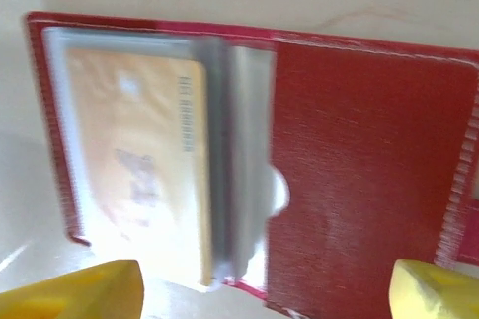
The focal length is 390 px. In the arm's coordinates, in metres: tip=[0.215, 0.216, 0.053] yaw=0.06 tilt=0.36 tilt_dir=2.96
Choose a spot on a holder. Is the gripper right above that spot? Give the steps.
Holder: at (372, 190)
Where the gripper would land: (304, 208)
Gap right in the image ~ 0.020 m
Gap up in the image ~ 0.012 m
Image right, in the arm's axes = (cos(yaw), sin(yaw)) = (cos(0.06), sin(0.06)) = (0.998, 0.060)
Image up, in the arm's axes = (-sin(yaw), cos(yaw)) = (-0.060, 0.998)
Move = gap right * image right + gap up * image up = 0.020 * (0.998, 0.060) + 0.012 * (-0.060, 0.998) = (0.019, 0.013) m
Goal = tip + move = (0.215, 0.216) + (0.019, 0.013) = (0.234, 0.229) m
Length of the move = sqrt(0.019**2 + 0.013**2) = 0.023 m
Lined up (within 0.02 m)? 0.023 >= 0.02, so no
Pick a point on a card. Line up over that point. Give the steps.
Card: at (140, 160)
Where the gripper would land: (304, 208)
Gap right in the image ~ -0.059 m
Gap up in the image ~ 0.009 m
Image right, in the arm's axes = (cos(yaw), sin(yaw)) = (cos(0.06), sin(0.06)) = (0.998, 0.060)
Image up, in the arm's axes = (-sin(yaw), cos(yaw)) = (-0.060, 0.998)
Move = gap right * image right + gap up * image up = -0.059 * (0.998, 0.060) + 0.009 * (-0.060, 0.998) = (-0.059, 0.005) m
Goal = tip + move = (0.215, 0.216) + (-0.059, 0.005) = (0.156, 0.221) m
Length of the move = sqrt((-0.059)**2 + 0.005**2) = 0.059 m
Lined up already (within 0.02 m)? 0.059 >= 0.02, so no
